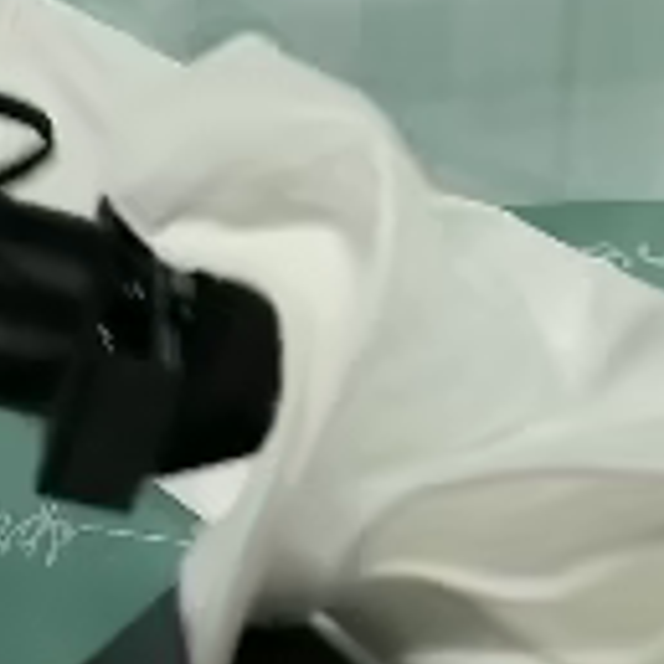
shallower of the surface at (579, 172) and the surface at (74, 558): surface at (579, 172)
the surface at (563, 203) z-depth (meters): 0.41
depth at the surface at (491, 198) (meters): 0.43
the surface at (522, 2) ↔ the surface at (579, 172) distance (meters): 0.06
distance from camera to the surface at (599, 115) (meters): 0.41
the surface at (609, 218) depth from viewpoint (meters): 0.41
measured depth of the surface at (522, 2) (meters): 0.42
